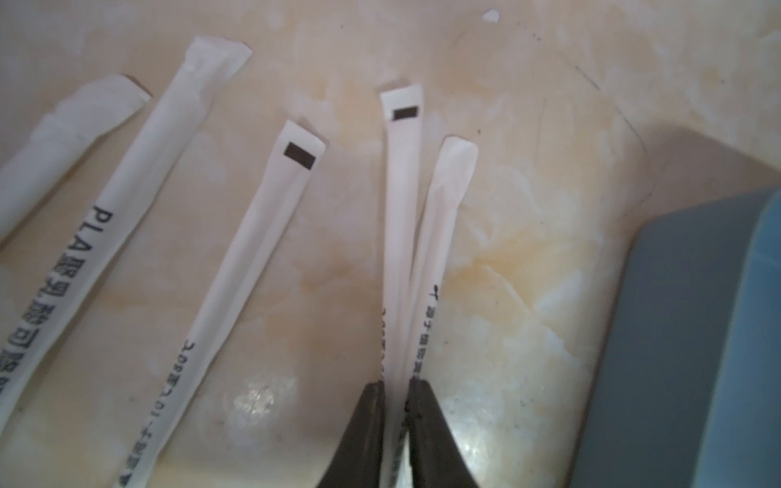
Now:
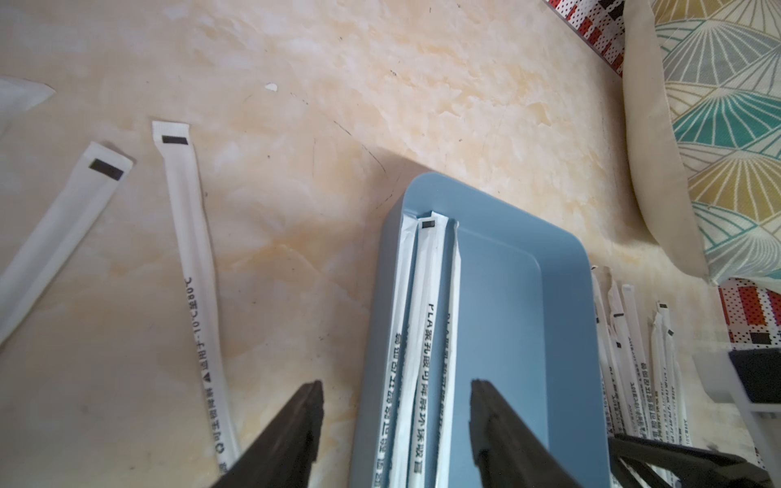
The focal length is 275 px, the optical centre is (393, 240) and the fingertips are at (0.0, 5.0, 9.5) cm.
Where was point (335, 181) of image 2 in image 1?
[567, 169]
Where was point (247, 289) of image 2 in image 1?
[439, 324]
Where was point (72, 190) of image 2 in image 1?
[268, 184]
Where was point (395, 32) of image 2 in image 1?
out of view
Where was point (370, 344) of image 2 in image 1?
[588, 423]
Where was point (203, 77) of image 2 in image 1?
[406, 10]
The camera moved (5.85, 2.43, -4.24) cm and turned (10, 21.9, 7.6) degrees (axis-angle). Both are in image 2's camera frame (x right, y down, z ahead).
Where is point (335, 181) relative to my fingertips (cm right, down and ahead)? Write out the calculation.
Same point in image 1: (567, 169)
Lens distortion: small
Corrected for the turn = (567, 169) rotated by (-10, -21.9, -7.6) degrees = (435, 213)
Parallax in x = 435 - 335 = 100 px
Pixels from centre = 435 - 393 = 42 px
Depth = (focal length · move right - pixels from centre · move ahead) / parallax = (275 · 5.85 - 42 · (-4.24)) / 100 = (1608.75 - (-178.08)) / 100 = 1786.83 / 100 = 17.9 cm
Right of the camera ≈ -3.8 cm
Down from the camera ≈ -3.6 cm
Offset = (right, down, depth) - fingertips = (-3.8, -3.6, 17.9) - (0.0, 5.0, 9.5) = (-3.8, -8.6, 8.4) cm
If I closed now, would that point be between the fingertips? no
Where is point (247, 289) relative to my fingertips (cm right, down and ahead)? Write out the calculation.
Same point in image 1: (439, 324)
Lens distortion: small
Corrected for the turn = (439, 324) rotated by (-10, -21.9, -7.6) degrees = (347, 380)
Parallax in x = 347 - 247 = 100 px
Pixels from centre = 347 - 393 = -46 px
Depth = (focal length · move right - pixels from centre · move ahead) / parallax = (275 · 5.85 - (-46) · (-4.24)) / 100 = (1608.75 - 195.04) / 100 = 1413.71 / 100 = 14.1 cm
Right of the camera = (x - centre x) · depth / focal length = (247 - 393) · 14.1 / 275 = -7.5 cm
Down from the camera = (y - centre y) · depth / focal length = (289 - 240) · 14.1 / 275 = 2.5 cm
Offset = (right, down, depth) - fingertips = (-7.5, 2.5, 14.1) - (0.0, 5.0, 9.5) = (-7.5, -2.5, 4.6) cm
If I closed now, would that point be between the fingertips? no
